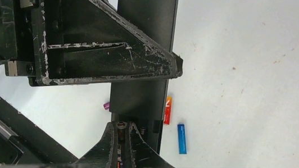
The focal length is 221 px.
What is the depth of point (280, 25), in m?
0.33
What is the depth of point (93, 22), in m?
0.15
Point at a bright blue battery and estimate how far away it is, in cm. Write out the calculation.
Location: (182, 138)
Edge pixels: (180, 124), (183, 154)
Size in pixels = sqrt((183 - 180)**2 + (154 - 124)**2) = 30 px
Physical size ~ 4.3 cm
Depth = focal length * physical size / size in pixels = 221 * 4.3 / 30 = 31.7 cm
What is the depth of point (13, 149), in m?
0.38
